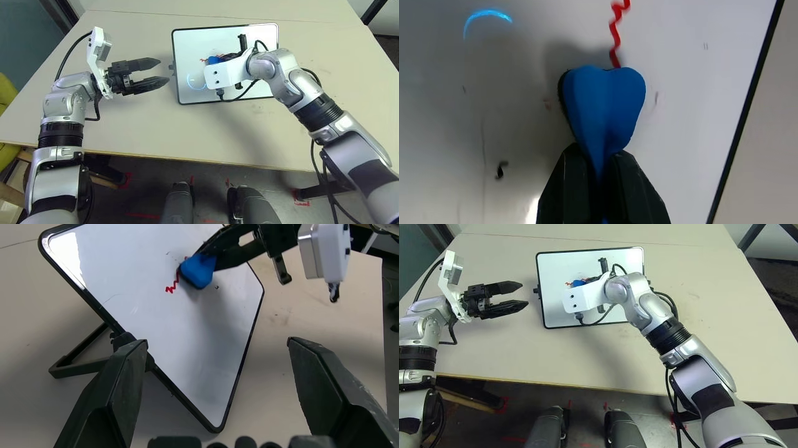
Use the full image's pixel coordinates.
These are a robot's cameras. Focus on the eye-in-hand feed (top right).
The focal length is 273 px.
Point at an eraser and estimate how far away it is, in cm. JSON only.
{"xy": [604, 107], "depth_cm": 10.9}
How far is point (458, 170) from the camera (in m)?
0.120
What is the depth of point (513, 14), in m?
0.108
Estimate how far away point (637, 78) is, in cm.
11.6
